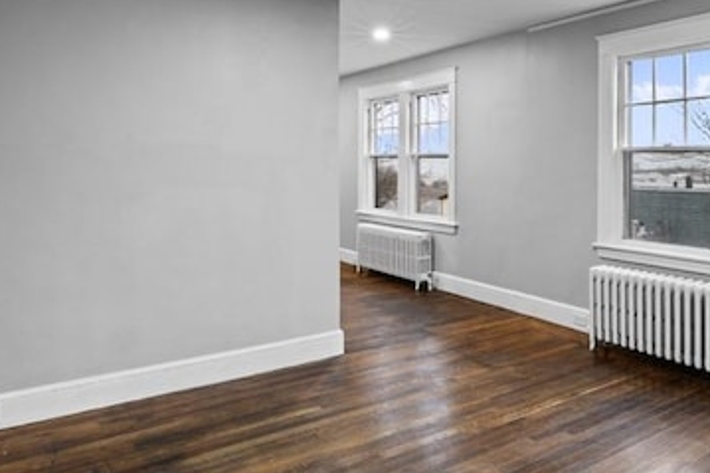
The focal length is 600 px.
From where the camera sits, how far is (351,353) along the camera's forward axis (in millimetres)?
4452

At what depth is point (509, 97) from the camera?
5402mm

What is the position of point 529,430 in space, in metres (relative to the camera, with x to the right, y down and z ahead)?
(0.90, 0.99, 3.12)

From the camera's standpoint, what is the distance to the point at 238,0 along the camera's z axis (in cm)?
379

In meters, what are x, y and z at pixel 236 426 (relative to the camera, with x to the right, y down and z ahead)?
(-0.60, 0.98, 3.31)

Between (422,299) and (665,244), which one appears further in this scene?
(422,299)

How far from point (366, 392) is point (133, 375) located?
1343mm

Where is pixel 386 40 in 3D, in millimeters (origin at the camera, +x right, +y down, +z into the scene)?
(311, -1867, 5612)

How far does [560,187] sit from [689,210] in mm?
1097

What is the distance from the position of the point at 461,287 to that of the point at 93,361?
11.7 feet

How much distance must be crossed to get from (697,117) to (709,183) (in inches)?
18.2

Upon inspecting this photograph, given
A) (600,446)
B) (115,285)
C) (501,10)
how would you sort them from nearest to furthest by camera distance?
(600,446) < (115,285) < (501,10)

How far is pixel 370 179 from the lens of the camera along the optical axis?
25.1ft

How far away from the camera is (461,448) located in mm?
2954

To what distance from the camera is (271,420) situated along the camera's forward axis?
3370mm

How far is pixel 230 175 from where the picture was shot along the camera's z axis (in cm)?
390

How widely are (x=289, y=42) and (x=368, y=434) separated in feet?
8.16

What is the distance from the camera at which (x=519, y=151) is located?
535 centimetres

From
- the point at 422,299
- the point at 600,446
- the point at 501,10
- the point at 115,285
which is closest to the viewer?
the point at 600,446

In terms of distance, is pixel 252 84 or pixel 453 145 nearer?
pixel 252 84

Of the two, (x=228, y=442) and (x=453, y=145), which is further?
(x=453, y=145)

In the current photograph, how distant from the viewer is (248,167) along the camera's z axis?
3950 millimetres

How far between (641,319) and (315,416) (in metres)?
2.29
